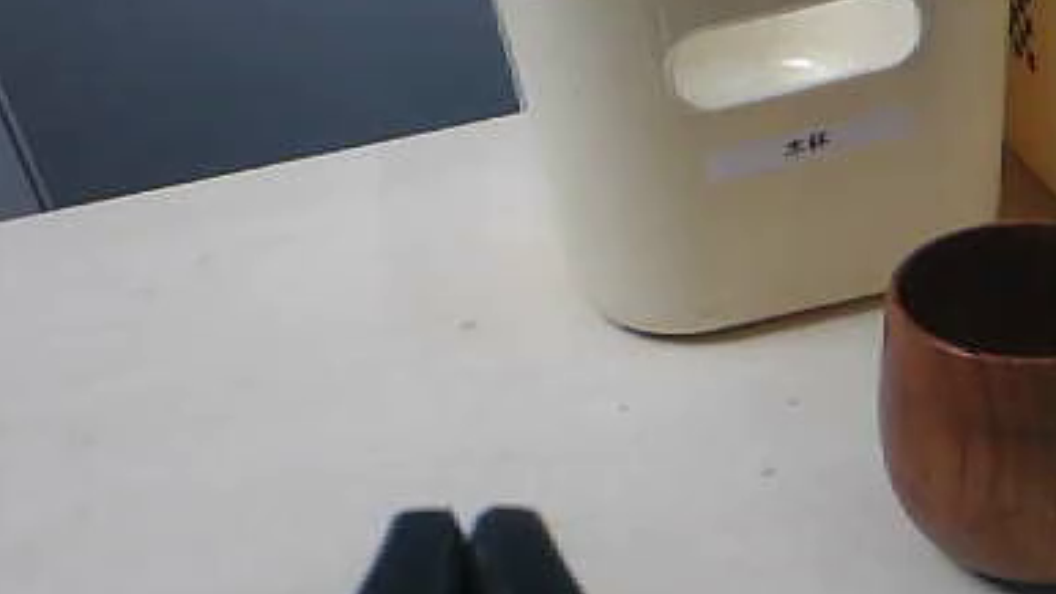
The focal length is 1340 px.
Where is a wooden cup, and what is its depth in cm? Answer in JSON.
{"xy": [1030, 401], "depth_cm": 33.0}
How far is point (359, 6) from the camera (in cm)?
105.2
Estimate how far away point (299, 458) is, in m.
0.504
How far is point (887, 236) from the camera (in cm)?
49.8
